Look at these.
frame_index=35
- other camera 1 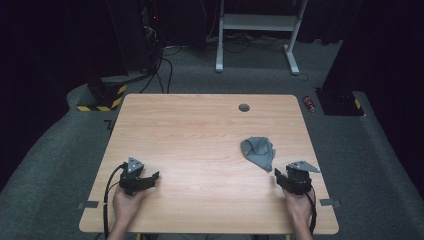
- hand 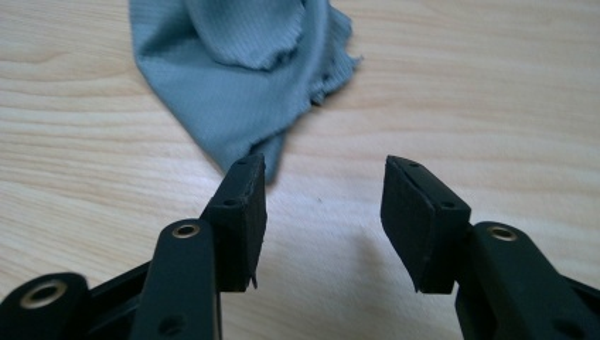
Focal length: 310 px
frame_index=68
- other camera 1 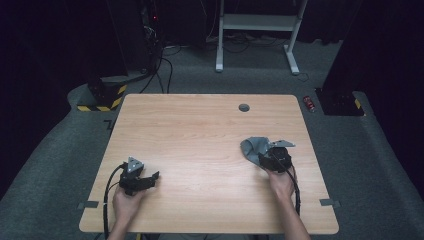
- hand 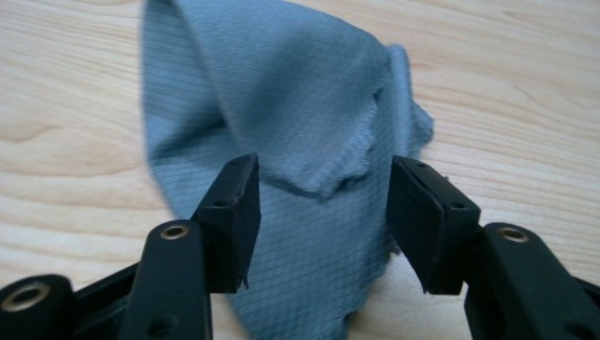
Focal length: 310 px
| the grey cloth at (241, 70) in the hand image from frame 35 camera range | 16.4 cm |
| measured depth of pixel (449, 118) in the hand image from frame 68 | 15.0 cm |
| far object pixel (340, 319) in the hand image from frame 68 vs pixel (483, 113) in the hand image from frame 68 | pixel (483, 113) in the hand image from frame 68 |
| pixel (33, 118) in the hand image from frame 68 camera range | 14.5 cm |
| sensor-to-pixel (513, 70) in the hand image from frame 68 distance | 16.7 cm |
